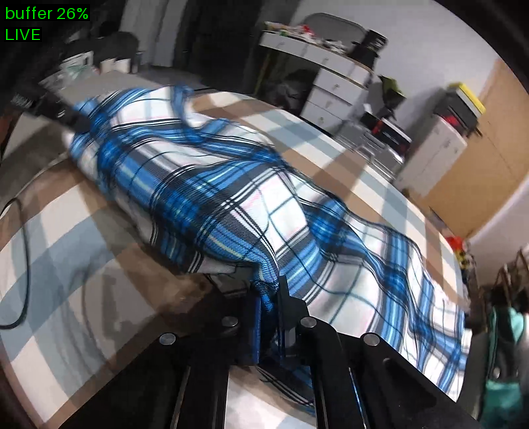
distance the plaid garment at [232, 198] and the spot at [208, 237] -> Roughly 23 millimeters
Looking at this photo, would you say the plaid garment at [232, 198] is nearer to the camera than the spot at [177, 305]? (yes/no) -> Yes
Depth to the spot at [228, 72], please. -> Roughly 1392 millimeters
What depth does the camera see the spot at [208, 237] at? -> Roughly 91 millimeters
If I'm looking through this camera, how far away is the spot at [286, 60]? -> Roughly 1239 millimeters
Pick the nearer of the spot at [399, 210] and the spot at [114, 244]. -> The spot at [114, 244]
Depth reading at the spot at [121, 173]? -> Roughly 98 millimeters
